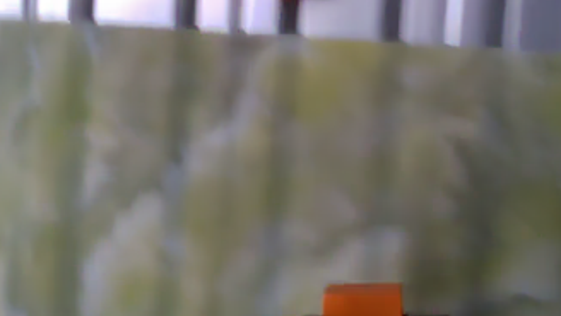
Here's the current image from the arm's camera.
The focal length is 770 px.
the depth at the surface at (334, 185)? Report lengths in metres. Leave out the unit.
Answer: 0.300
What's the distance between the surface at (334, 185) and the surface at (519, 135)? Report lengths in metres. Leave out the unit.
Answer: 0.074
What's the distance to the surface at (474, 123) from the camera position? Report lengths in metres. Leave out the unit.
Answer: 0.289
